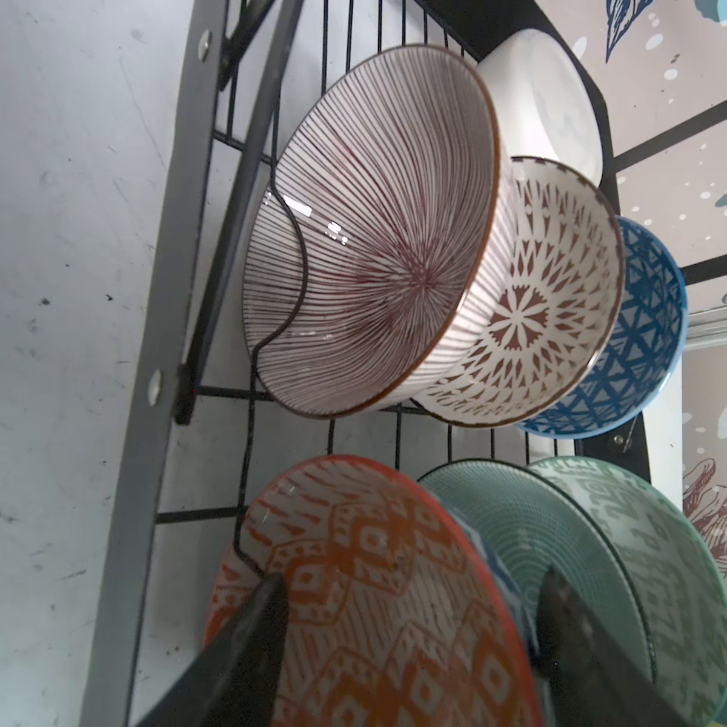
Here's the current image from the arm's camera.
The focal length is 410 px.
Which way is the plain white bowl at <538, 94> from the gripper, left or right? Right
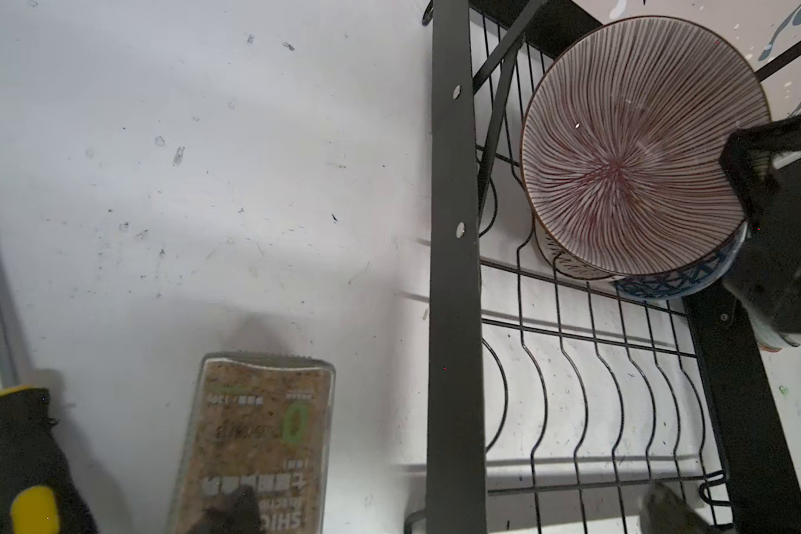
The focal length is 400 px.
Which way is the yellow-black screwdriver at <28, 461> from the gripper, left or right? Left
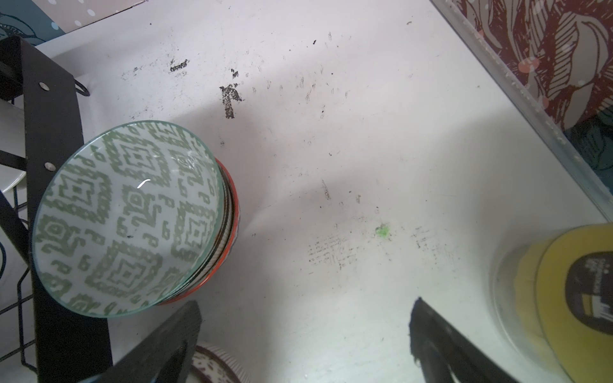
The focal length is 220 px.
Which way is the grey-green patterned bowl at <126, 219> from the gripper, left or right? Left
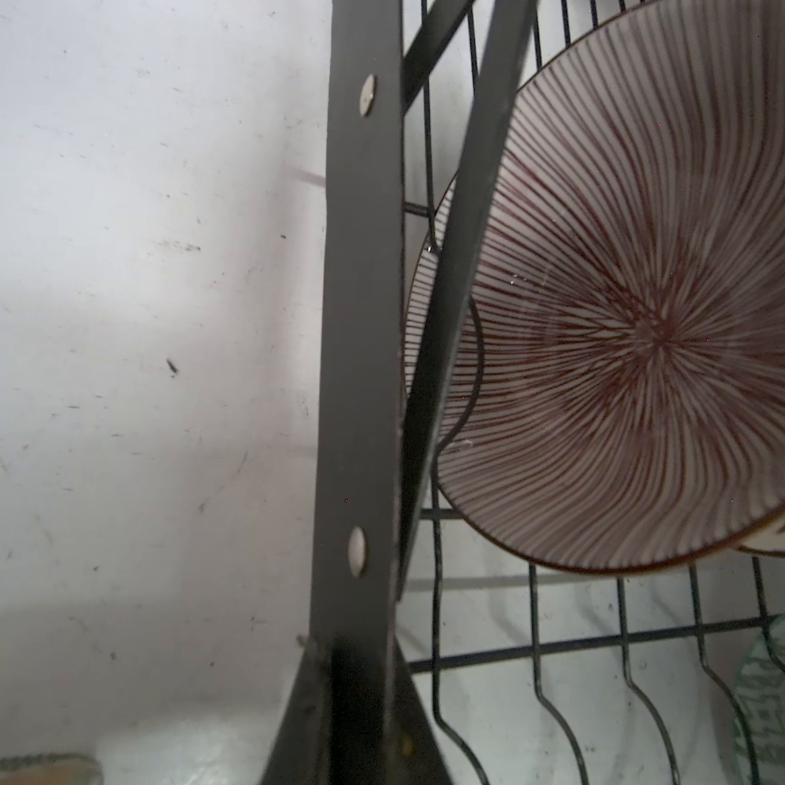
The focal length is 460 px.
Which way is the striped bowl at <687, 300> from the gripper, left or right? Right
